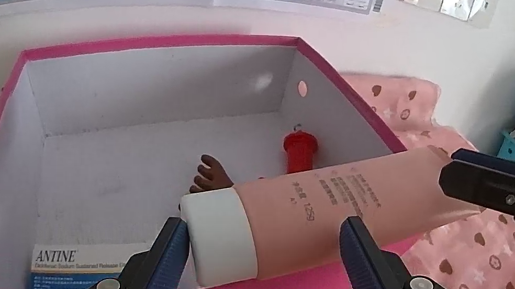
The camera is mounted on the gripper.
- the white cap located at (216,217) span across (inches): 0.9
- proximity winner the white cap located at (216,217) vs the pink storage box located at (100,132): white cap
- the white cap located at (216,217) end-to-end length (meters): 0.037
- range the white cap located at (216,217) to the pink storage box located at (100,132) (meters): 0.261
